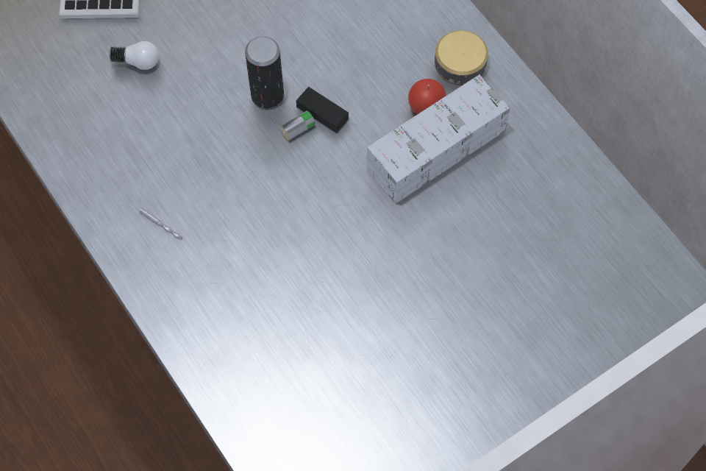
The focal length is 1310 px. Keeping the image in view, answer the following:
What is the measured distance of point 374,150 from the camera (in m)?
1.987

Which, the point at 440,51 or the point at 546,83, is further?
the point at 546,83

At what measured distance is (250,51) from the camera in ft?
6.528

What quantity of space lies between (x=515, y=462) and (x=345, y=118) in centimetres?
91.1

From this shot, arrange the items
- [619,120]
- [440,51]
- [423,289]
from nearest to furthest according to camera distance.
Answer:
[423,289]
[440,51]
[619,120]

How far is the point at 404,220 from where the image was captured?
2017 mm

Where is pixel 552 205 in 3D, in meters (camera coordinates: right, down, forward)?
(0.308, -0.046, 2.027)

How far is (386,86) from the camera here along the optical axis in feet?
6.952

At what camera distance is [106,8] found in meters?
2.166

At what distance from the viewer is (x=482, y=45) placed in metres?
2.110

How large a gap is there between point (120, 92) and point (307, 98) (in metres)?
0.304

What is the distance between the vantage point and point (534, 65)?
2.517 meters

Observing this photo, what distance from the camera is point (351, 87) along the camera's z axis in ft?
6.948

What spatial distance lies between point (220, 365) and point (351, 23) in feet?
2.051

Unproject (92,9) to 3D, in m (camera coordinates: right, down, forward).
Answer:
(-0.430, -0.372, 2.167)

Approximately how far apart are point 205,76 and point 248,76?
0.392 feet

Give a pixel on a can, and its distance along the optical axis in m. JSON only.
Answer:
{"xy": [460, 57], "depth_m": 2.101}

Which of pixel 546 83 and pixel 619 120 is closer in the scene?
pixel 619 120
